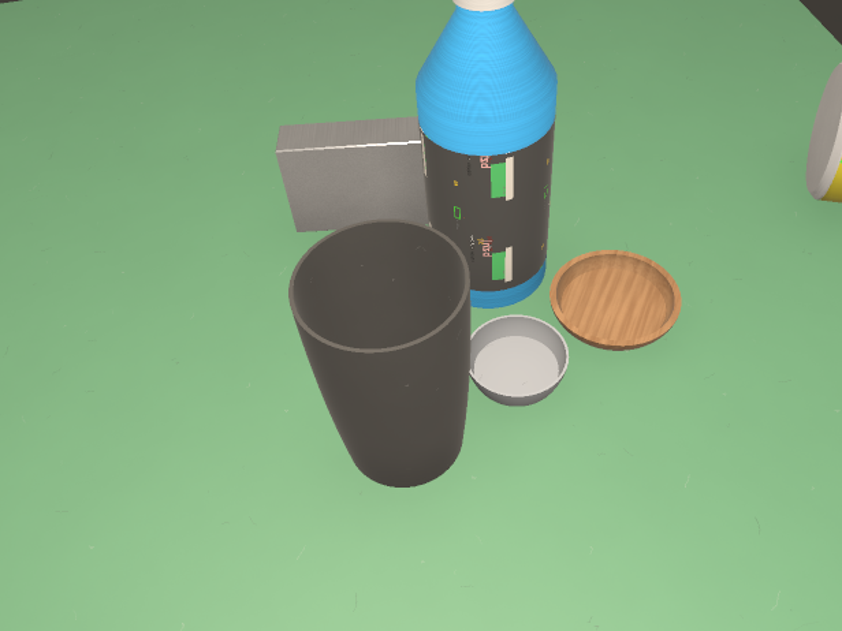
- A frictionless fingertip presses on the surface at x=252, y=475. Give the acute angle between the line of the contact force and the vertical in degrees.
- 0 deg
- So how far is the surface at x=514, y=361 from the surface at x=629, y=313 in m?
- 0.074 meters
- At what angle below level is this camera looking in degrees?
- 49 deg
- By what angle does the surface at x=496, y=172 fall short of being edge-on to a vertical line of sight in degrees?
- 0 deg
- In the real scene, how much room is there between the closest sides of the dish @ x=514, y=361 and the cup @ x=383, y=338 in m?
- 0.012 meters
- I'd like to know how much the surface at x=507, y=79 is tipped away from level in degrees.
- 60 deg
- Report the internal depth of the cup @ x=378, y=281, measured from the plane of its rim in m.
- 0.114 meters
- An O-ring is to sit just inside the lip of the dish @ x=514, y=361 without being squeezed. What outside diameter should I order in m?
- 0.053 meters
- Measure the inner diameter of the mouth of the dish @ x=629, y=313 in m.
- 0.067 meters
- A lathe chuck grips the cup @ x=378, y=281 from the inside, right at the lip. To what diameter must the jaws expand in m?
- 0.071 meters
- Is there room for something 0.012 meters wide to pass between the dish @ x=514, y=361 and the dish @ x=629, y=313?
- nope
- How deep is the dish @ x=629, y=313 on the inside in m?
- 0.009 meters
